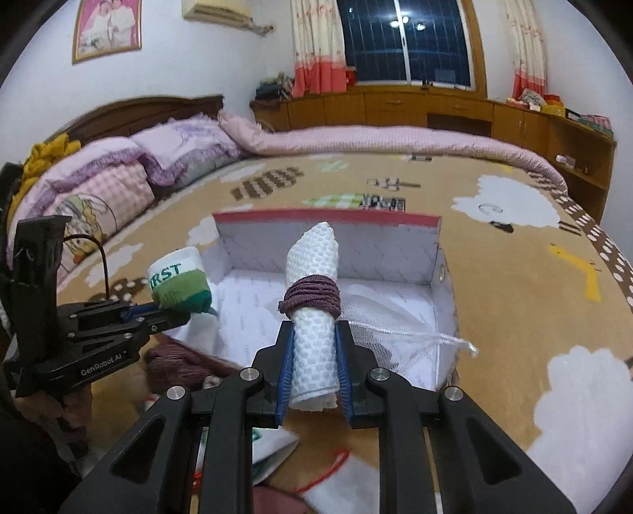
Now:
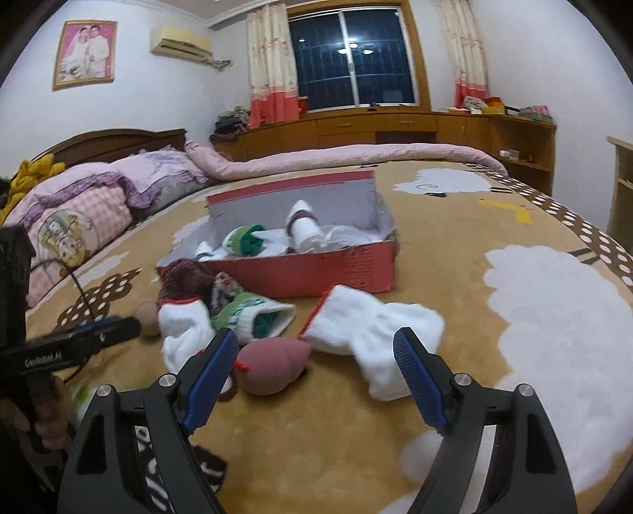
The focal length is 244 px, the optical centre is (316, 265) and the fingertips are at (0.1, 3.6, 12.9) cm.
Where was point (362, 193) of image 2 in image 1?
[420, 244]
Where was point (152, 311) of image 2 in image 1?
[141, 391]
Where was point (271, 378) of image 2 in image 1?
out of view
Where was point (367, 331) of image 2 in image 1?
out of view
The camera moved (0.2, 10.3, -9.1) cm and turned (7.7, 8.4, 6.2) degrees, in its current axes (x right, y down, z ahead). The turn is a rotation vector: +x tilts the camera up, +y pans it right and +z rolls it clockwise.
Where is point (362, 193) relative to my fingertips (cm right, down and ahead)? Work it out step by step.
In image 1: (420, 244)
Lens distortion: small
With the camera's turn undone = (420, 244) rotated by (-7.7, -8.4, -6.2) degrees = (379, 268)
Disparity in y = 268 − 193 = 75 px
Pixels from centre = 268 − 265 = 3 px
Depth = (focal length × move down − pixels from centre × move ahead) / disparity = (244 × 10.3 − 3 × (-9.1)) / 75 = (2513.2 − (-27.3)) / 75 = 2540.5 / 75 = 33.9 cm
Right of the camera ≈ 6.7 cm
Down from the camera ≈ -10.4 cm
From the fingertips = (right, down, depth) − fingertips = (6.7, -10.4, 33.9) − (0.1, 3.6, 12.9) = (6.6, -14.0, 21.0) cm
Between the fingers? no
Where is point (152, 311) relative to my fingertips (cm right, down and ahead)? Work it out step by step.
In image 1: (141, 391)
Lens distortion: too large to triangulate
Estimated depth ≈ 20.8 cm
Right of the camera ≈ -17.0 cm
Down from the camera ≈ 4.8 cm
From the fingertips = (right, down, depth) − fingertips = (-17.0, 4.8, 20.8) − (0.1, 3.6, 12.9) = (-17.1, 1.2, 7.9) cm
Between the fingers? no
